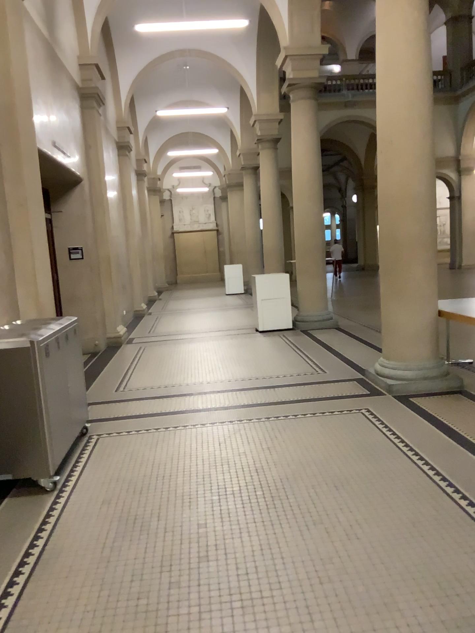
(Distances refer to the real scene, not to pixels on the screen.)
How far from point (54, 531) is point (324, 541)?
1.46 m

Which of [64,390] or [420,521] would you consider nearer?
[420,521]

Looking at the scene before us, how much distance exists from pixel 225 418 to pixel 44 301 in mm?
2051

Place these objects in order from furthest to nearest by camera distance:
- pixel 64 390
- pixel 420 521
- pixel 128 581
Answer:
1. pixel 64 390
2. pixel 420 521
3. pixel 128 581

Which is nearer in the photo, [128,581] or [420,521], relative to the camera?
[128,581]

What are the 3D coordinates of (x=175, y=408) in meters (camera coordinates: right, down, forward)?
(-0.57, 0.85, 4.79)

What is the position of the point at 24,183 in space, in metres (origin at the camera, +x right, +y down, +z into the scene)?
(-1.87, -1.15, 4.59)

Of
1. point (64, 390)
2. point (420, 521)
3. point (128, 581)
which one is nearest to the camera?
point (128, 581)

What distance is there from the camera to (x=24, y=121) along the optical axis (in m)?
4.57

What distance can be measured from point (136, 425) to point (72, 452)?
0.72m

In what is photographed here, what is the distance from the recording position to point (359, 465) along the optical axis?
3447 millimetres

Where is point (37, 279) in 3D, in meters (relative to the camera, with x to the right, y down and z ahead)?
(-1.85, -0.32, 4.81)

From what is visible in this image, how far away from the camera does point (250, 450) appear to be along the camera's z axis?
384cm

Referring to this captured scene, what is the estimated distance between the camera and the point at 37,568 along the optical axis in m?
2.55

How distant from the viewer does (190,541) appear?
2686mm

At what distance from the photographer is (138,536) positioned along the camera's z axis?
2.77m

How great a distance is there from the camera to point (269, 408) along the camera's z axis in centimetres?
473

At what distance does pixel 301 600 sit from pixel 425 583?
54cm

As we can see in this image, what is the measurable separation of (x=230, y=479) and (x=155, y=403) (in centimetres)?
169

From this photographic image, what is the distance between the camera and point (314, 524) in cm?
277

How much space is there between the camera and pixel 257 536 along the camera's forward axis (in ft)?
8.82

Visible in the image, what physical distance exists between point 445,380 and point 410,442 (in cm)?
147
